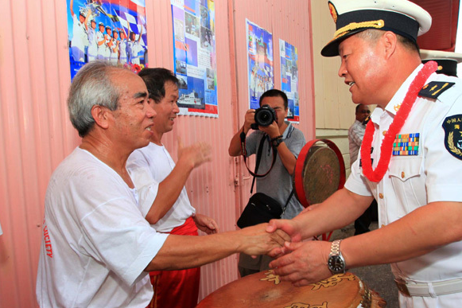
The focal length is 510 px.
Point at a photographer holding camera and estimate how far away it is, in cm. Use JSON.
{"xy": [265, 154], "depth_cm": 303.4}
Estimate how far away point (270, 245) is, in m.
1.685
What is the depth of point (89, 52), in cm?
218.7
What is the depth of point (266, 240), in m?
1.681
